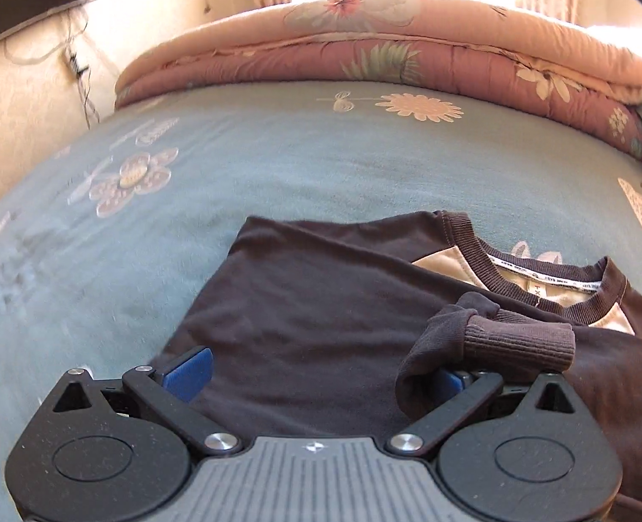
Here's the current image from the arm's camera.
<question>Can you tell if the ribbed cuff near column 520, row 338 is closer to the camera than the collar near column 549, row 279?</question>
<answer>yes</answer>
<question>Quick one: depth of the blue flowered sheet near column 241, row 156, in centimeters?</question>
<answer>38.9 cm</answer>
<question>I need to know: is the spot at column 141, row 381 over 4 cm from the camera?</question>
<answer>yes</answer>
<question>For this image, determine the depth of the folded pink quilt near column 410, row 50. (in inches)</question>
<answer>20.6 in</answer>
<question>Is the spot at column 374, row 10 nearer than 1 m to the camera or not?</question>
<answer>yes</answer>
